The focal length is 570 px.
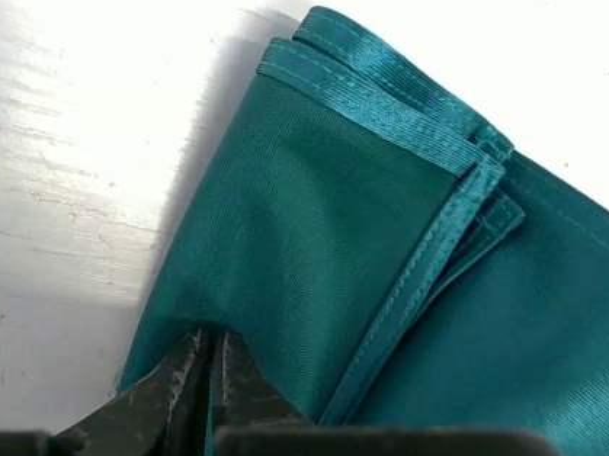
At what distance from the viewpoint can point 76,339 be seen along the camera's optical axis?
0.429 ft

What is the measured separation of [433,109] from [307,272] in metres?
0.056

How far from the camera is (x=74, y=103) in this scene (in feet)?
0.402

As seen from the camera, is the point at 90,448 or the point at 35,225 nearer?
the point at 90,448

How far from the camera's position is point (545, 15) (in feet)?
0.639

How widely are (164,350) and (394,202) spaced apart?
73mm

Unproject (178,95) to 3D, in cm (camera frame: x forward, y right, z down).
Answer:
(13.5, -3.0, -3.1)

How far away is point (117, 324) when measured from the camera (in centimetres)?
13.6

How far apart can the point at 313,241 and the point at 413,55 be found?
62 mm

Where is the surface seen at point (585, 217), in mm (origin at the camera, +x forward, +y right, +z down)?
(163, 74, -2)

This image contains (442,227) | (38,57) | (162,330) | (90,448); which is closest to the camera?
(90,448)

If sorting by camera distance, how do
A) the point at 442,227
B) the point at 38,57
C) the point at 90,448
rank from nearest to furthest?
the point at 90,448 < the point at 38,57 < the point at 442,227

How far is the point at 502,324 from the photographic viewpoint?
0.159 meters

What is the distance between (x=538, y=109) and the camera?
0.202 metres

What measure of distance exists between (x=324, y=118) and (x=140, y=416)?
91 mm

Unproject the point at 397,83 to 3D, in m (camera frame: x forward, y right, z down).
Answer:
(0.155, 0.023, -0.037)

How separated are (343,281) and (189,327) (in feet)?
0.143

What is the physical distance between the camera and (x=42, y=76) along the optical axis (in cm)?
11.8

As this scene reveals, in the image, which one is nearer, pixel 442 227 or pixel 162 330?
pixel 162 330

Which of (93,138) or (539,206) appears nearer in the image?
(93,138)

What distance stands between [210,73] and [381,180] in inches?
2.08

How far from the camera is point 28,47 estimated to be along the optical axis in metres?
0.116

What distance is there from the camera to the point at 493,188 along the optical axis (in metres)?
0.172
